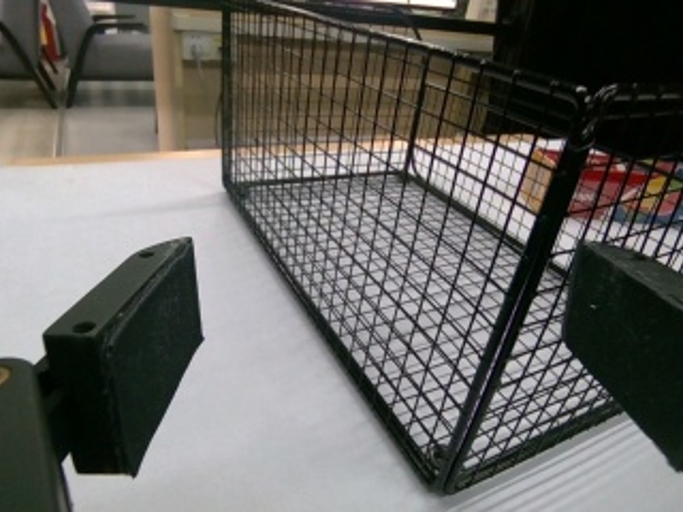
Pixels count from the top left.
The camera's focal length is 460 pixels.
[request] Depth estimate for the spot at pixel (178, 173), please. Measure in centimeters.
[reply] about 46.3 centimeters
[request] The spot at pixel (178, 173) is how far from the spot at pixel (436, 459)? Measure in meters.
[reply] about 0.371 meters
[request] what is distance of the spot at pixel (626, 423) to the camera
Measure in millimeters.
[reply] about 246 millimeters
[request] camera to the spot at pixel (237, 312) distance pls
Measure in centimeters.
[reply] about 29.2 centimeters
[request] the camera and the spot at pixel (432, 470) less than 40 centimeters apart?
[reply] yes
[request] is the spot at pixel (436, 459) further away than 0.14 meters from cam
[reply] yes
